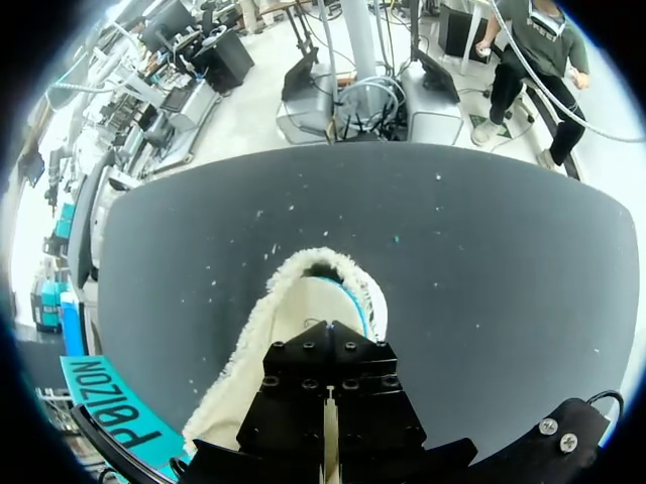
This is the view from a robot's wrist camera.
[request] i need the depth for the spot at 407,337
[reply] 13.6 centimetres or so.
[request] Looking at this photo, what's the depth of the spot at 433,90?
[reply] Estimated at 63.1 centimetres.
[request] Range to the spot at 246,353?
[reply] Roughly 9.5 centimetres.
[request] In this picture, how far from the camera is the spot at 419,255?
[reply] I'd estimate 14.5 centimetres.
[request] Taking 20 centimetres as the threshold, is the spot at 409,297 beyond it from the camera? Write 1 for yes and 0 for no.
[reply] 0
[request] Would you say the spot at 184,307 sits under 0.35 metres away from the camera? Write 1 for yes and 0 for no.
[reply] 1
